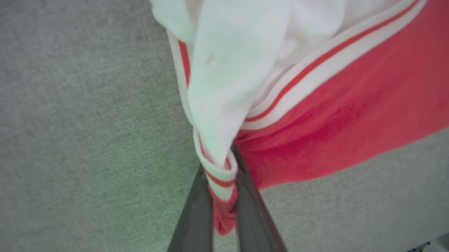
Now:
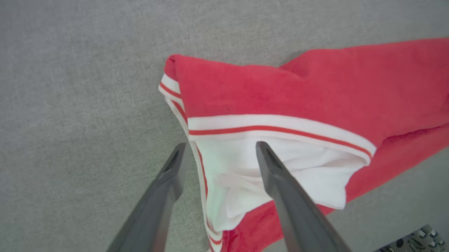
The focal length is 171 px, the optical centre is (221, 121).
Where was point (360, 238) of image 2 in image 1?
[389, 242]
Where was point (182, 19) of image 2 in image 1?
out of view
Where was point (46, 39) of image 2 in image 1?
out of view
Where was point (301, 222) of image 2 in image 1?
on the gripper
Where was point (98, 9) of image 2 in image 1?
out of view
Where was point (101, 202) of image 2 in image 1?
[68, 234]
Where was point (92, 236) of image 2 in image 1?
out of view
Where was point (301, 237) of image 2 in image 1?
on the gripper
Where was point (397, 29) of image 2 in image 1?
out of view
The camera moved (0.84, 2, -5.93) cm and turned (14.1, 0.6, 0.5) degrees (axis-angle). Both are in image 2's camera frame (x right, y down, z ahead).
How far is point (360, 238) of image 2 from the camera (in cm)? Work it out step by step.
Match in image 1: (389, 242)
Lens distortion: too large to triangulate
Depth by eye ≈ 18.1 cm
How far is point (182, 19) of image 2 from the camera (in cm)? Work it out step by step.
Match in image 1: out of view, so can't triangulate
Depth by eye ≈ 14.7 cm
